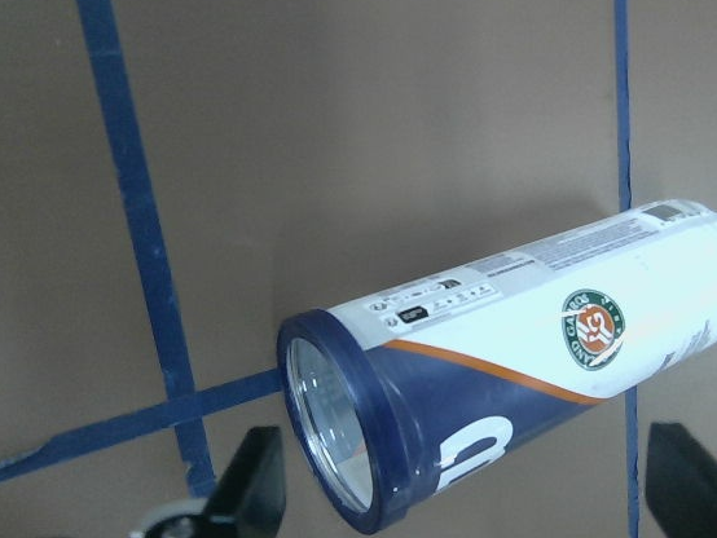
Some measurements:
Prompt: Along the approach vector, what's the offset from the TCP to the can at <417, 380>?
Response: About 2.6 cm.

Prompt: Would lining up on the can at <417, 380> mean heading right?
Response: No.

